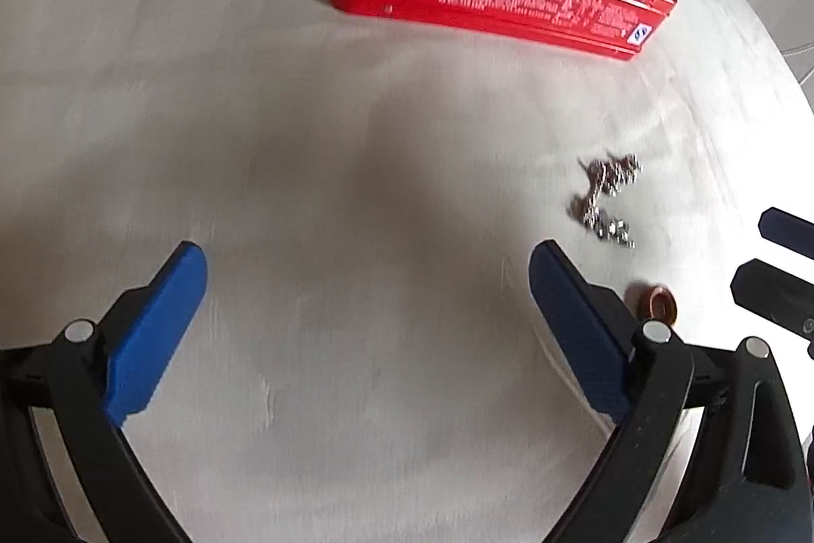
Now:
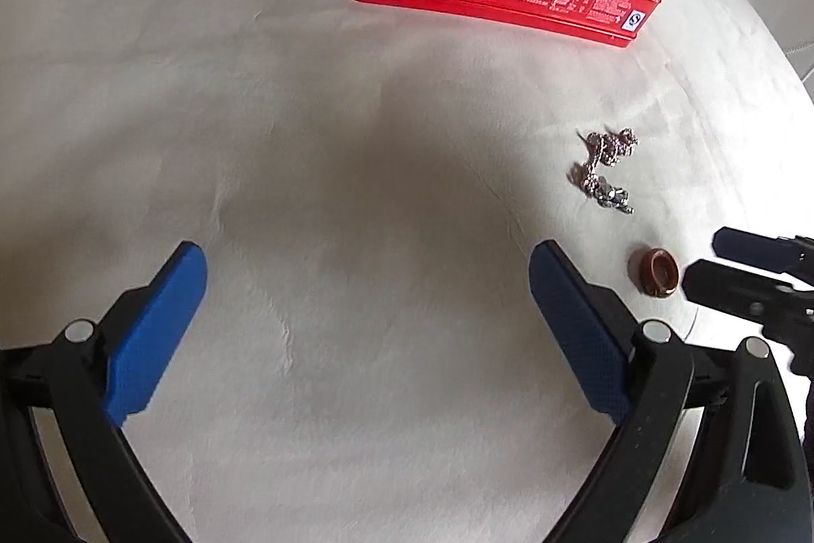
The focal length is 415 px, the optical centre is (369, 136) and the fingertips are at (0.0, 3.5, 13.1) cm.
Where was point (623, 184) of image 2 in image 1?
[624, 215]
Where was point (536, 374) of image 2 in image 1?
[525, 425]
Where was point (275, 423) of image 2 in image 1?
[257, 476]
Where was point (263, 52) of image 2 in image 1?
[246, 71]
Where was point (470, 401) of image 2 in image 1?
[457, 451]
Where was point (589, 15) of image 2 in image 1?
[593, 28]
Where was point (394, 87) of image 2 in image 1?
[384, 111]
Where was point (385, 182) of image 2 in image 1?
[374, 219]
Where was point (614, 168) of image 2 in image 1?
[615, 199]
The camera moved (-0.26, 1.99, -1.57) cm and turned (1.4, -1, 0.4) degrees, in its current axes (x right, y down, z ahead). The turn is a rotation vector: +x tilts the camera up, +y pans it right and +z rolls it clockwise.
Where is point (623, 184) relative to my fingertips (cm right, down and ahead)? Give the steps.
Same point in image 1: (624, 215)
Lens distortion: too large to triangulate
Depth ≈ 21.6 cm
Right of the camera ≈ 15.4 cm
Down from the camera ≈ 2.9 cm
Offset = (right, down, depth) - fingertips = (15.4, 2.9, 21.6) - (0.0, 3.5, 13.1) = (15.4, -0.6, 8.5) cm
Between the fingers? no
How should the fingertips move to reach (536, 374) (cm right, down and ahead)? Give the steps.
Same point in image 1: (525, 425)
Lens distortion: too large to triangulate
Depth ≈ 14.8 cm
Right of the camera ≈ 7.3 cm
Down from the camera ≈ 10.4 cm
Offset = (right, down, depth) - fingertips = (7.3, 10.4, 14.8) - (0.0, 3.5, 13.1) = (7.3, 6.9, 1.7) cm
Between the fingers? no
